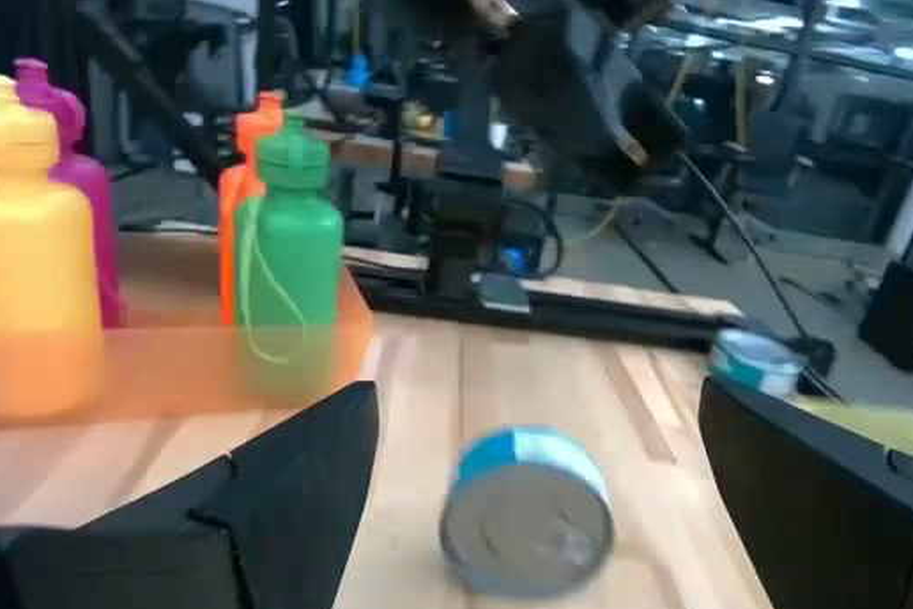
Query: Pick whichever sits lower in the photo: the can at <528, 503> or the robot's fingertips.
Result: The can at <528, 503>
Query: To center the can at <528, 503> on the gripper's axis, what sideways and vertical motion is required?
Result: 0.1 in to the right, 4.4 in down
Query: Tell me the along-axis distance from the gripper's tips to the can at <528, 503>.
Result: Approx. 4.4 in
